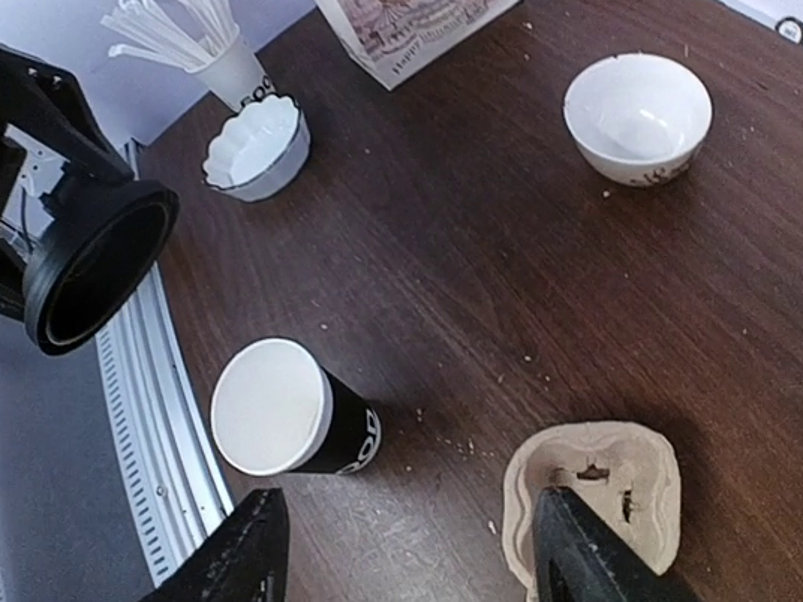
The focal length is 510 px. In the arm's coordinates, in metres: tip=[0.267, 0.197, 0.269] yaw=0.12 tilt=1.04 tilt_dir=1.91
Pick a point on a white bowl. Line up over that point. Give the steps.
White bowl: at (638, 111)
Where the gripper would land: (549, 529)
Error right in the picture ~ 0.133 m
Error up in the picture ~ 0.307 m
Picture right, in the arm's axes = (cos(yaw), sin(yaw)) = (cos(0.12), sin(0.12)) = (0.993, 0.120)
Picture up, in the arm's axes = (-sin(yaw), cos(yaw)) = (-0.120, 0.993)
Move = error right * picture right + error up * picture up = 0.133 * (0.993, 0.120) + 0.307 * (-0.120, 0.993) = (0.095, 0.321) m
New position = tip + move = (0.267, 0.197) + (0.095, 0.321) = (0.362, 0.518) m
Length of the move = sqrt(0.095**2 + 0.321**2) = 0.335 m
Already lined up (within 0.02 m)? 0.335 >= 0.02, so no
